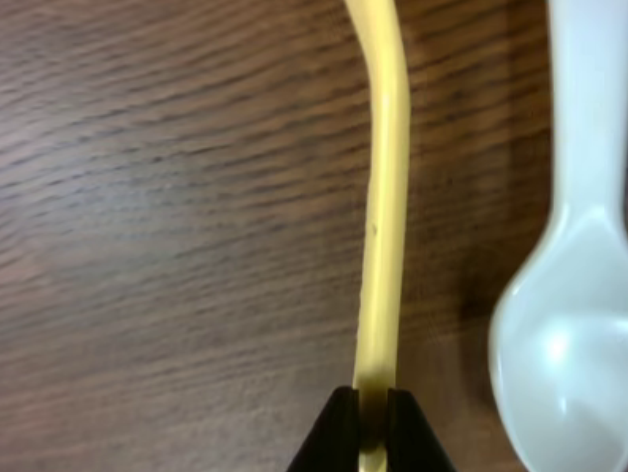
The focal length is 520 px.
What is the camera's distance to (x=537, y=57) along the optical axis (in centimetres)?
9.1

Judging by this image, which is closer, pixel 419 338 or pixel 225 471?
pixel 419 338

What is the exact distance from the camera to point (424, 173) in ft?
0.336

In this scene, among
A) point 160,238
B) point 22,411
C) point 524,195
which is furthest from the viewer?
point 22,411

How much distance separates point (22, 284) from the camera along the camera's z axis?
0.437ft

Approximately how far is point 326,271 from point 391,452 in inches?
1.95

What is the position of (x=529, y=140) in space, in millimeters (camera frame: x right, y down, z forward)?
(42, -19, 96)

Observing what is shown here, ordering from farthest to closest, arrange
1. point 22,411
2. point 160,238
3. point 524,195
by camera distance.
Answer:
1. point 22,411
2. point 160,238
3. point 524,195

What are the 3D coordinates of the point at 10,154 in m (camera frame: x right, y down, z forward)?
(-0.069, -0.019, 0.124)

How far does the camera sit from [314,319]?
11.7 cm

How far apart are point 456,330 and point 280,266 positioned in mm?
41

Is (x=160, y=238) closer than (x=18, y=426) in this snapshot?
Yes

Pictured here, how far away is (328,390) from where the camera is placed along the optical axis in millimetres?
122

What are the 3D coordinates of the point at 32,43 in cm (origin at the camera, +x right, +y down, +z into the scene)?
(-6.0, -4.1, 11.5)

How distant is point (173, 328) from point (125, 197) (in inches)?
1.28

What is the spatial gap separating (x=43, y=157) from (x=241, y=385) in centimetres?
6.9

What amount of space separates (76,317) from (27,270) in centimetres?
1.6

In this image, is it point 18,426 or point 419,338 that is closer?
point 419,338

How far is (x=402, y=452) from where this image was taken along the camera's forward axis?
6.8 centimetres

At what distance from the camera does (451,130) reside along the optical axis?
99 mm

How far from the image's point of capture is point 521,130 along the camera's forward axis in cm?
9.6

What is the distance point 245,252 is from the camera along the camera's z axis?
117 millimetres

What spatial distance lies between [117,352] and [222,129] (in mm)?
63
